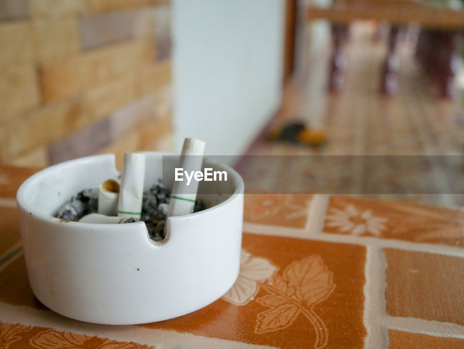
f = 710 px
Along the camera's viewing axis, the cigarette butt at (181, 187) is 28 centimetres out.
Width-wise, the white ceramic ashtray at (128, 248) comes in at 8 centimetres.
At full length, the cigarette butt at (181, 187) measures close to 4 centimetres.
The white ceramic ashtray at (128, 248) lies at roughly 25 centimetres from the camera.
